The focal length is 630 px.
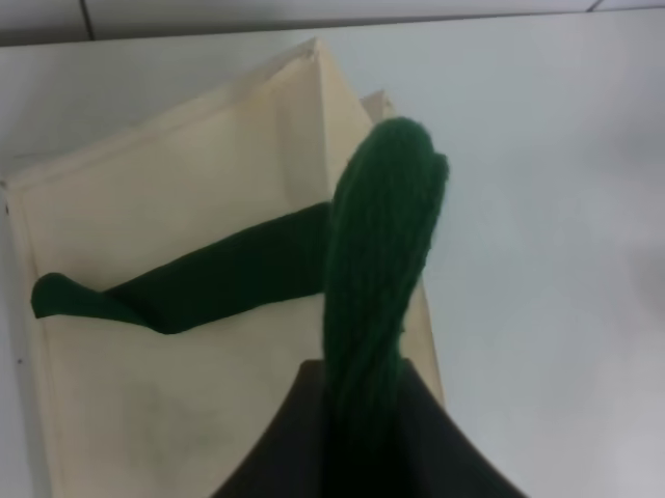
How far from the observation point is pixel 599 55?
20.25 inches

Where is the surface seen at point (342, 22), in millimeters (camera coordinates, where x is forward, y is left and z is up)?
(484, -3, 176)

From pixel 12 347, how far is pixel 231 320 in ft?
0.446

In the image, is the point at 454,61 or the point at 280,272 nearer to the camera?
the point at 280,272

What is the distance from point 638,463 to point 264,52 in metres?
0.412

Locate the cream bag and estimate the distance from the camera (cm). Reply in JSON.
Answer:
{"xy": [156, 394], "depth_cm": 38.9}

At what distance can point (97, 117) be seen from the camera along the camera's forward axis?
42.1cm

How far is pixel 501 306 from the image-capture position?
470mm

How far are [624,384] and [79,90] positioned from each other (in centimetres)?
44.6

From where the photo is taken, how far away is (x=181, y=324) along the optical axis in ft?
1.255

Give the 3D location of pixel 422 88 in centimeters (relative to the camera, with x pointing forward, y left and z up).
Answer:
(47.6, -6.3, 12.4)

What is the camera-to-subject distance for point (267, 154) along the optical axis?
1.305 ft

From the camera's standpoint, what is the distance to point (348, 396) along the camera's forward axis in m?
0.092

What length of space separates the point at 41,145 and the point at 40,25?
9.3cm

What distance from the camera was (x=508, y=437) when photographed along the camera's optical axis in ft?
1.503

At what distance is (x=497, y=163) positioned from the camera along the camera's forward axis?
1.582ft

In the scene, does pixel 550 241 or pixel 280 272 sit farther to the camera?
pixel 550 241
